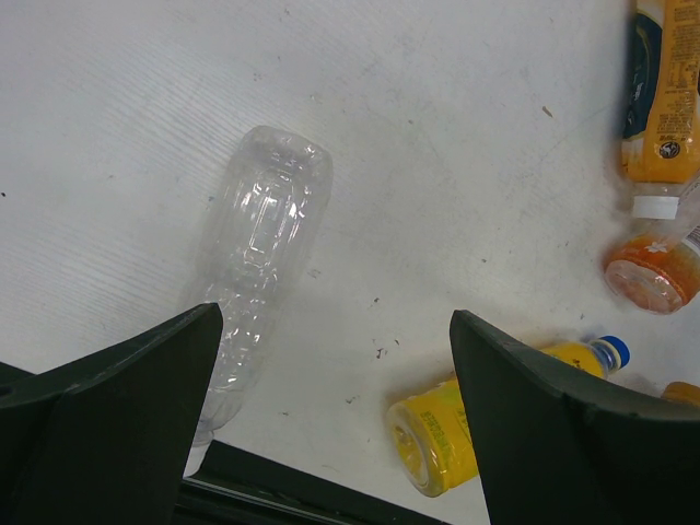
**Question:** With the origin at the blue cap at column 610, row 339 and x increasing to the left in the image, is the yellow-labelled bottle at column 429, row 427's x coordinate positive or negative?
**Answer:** Positive.

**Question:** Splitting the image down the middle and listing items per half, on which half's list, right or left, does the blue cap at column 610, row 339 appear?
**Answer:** Right.

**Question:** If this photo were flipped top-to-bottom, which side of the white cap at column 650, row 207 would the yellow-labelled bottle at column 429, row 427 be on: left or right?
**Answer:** Left.

